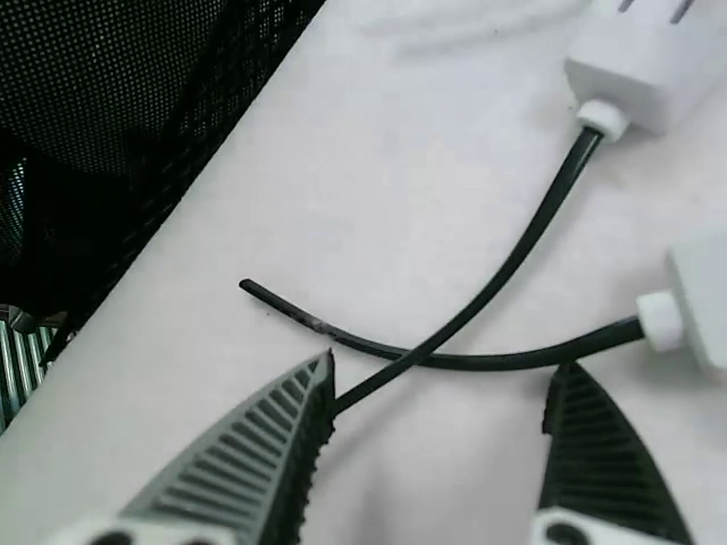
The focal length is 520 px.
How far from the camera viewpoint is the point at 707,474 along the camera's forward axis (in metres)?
0.111

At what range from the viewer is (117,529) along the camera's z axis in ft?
0.239

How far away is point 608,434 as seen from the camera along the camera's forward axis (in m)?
0.097

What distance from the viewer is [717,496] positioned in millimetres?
109

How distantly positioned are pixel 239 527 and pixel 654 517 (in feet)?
0.206

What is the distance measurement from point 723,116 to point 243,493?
13.3cm

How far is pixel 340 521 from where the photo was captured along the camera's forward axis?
150 millimetres

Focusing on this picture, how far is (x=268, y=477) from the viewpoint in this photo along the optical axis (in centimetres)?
8.6

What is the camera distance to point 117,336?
8.51 inches

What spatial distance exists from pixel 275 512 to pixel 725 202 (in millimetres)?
118

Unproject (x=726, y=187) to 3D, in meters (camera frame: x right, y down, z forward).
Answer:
(0.087, -0.018, 0.120)

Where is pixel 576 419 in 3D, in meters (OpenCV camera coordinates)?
(0.044, 0.030, 0.102)

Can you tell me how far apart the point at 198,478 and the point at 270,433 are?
0.015m

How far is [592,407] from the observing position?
105 mm

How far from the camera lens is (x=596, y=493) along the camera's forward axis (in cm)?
8.3

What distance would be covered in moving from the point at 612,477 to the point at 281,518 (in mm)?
55

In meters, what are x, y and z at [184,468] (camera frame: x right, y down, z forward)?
(-0.028, 0.034, 0.087)
